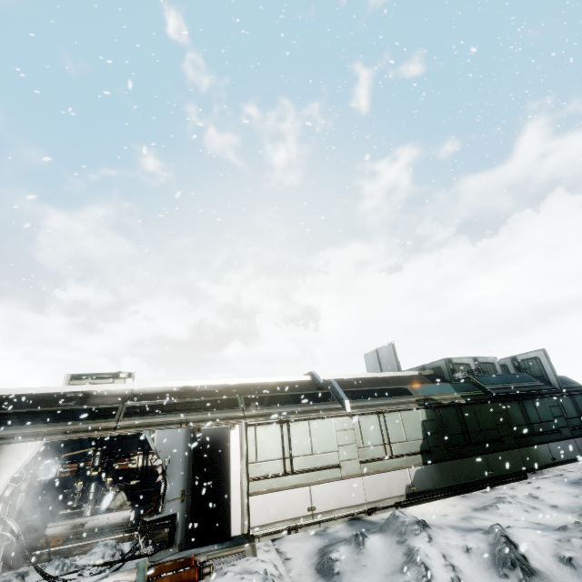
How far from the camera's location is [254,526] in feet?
25.6

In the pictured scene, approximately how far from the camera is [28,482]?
7059 millimetres

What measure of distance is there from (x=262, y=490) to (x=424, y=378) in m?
10.0

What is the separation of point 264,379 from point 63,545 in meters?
8.51

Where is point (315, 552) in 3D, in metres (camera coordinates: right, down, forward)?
(0.58, 6.25, 6.96)

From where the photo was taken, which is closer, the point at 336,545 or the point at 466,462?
the point at 336,545

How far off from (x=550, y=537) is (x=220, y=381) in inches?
410

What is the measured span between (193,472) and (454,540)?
21.3ft

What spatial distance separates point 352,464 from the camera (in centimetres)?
930

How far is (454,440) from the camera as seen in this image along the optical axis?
35.6 feet

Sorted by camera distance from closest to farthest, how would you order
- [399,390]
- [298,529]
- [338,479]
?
[298,529] → [338,479] → [399,390]

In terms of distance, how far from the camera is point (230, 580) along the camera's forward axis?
5473 mm

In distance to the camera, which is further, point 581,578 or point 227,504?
point 227,504

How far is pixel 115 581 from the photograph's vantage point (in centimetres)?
590

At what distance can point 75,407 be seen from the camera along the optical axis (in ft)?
28.1

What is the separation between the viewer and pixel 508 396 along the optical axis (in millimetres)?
13047

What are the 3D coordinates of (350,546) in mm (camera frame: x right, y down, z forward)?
(1340, 5739, 6547)

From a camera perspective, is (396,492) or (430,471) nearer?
(396,492)

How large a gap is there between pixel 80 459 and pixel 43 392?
235 inches

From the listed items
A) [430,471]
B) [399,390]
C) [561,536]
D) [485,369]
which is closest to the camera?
[561,536]

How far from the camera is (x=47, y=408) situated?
8.35 m

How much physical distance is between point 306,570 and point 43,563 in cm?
788

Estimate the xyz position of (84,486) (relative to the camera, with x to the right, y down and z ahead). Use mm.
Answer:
(-9403, 8907, 13227)
